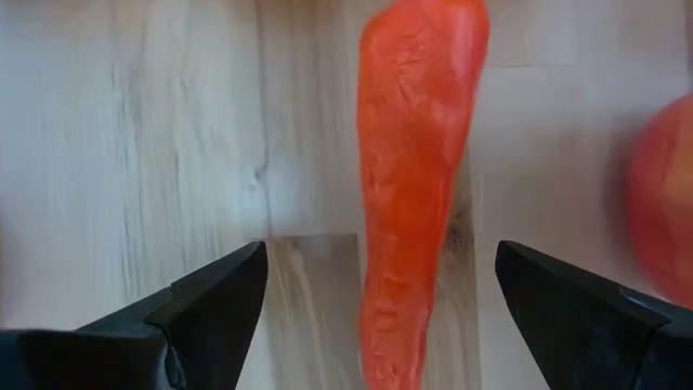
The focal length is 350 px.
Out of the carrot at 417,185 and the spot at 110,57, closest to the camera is the carrot at 417,185.
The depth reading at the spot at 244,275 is 9 cm.
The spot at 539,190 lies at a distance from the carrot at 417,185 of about 6 cm.
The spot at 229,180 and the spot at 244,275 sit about 5 cm from each other.
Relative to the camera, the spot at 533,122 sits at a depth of 13 cm.
